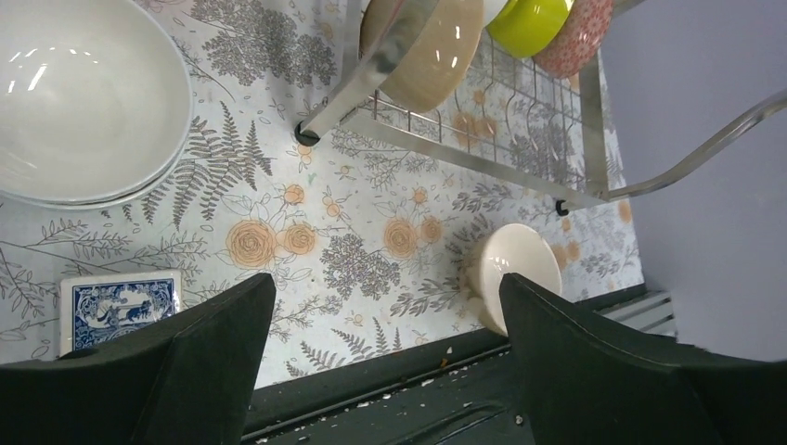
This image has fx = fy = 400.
(1) How far sideways must you move the gripper to be aligned with the red patterned bowl located at (569,51) (m)?
Solution: 0.197 metres right
(2) Would you say the white bowl located at (96,87) is left or right of the gripper?
Solution: left
(3) Approach-axis distance from fingertips to the white bowl located at (96,87), please. Answer in m.
Solution: 0.142 metres
(4) Approach-axis distance from fingertips to the red patterned bowl located at (569,51), please. Answer in m.
Solution: 0.355 metres
